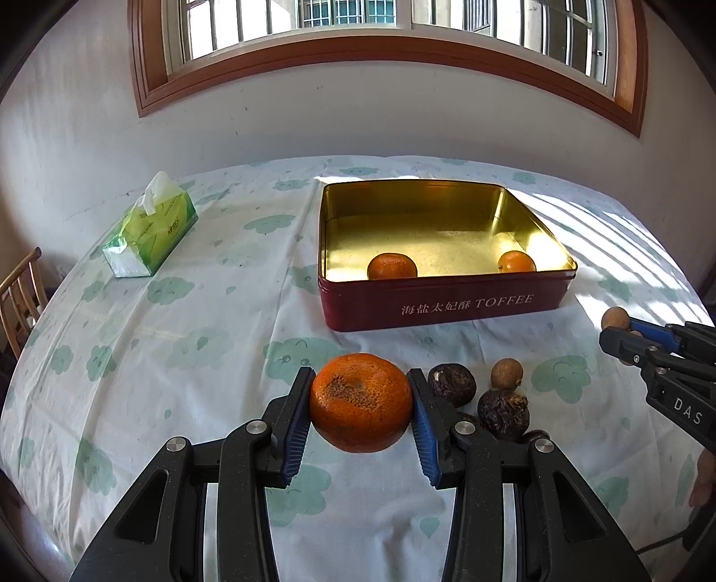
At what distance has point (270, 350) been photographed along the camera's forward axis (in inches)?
8.10

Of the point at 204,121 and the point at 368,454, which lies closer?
the point at 368,454

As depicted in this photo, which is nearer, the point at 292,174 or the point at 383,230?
the point at 383,230

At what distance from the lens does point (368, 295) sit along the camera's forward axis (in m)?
0.191

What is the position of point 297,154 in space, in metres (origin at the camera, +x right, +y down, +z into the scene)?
(-0.160, -0.381, 0.623)

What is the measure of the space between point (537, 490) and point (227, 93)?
32.42 inches

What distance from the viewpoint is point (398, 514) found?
0.124 meters

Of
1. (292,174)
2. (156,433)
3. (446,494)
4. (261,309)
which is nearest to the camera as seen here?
(446,494)

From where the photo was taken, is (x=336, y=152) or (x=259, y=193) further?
(x=336, y=152)

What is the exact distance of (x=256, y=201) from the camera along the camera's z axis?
1.282 ft

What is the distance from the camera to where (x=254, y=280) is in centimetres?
26.2

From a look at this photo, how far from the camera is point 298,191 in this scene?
15.81 inches

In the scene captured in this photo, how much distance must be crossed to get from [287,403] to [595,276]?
0.379 metres

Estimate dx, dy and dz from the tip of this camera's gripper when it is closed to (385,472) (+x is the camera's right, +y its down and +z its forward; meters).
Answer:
(0.016, 0.068, 0.013)

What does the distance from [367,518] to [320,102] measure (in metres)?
0.729

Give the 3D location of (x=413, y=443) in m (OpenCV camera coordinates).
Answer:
(0.034, 0.089, 0.156)

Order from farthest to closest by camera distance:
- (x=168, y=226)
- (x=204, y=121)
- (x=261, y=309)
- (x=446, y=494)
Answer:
(x=204, y=121) → (x=168, y=226) → (x=261, y=309) → (x=446, y=494)

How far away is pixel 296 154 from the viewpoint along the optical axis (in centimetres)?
62.1

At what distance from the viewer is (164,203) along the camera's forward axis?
290 mm

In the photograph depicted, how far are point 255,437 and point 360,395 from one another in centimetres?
3.9

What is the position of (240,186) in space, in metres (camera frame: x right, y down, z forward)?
(-0.220, -0.214, 0.441)

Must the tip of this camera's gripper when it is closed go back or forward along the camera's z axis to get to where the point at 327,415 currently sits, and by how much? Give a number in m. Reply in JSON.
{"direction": "back", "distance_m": 0.039}

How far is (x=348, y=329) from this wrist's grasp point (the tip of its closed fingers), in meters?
0.086

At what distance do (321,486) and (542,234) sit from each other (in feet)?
1.014

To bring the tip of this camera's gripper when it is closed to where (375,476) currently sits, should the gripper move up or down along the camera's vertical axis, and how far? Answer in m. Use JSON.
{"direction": "down", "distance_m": 0.069}

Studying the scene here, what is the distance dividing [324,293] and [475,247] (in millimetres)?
194

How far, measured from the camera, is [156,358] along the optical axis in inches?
7.78
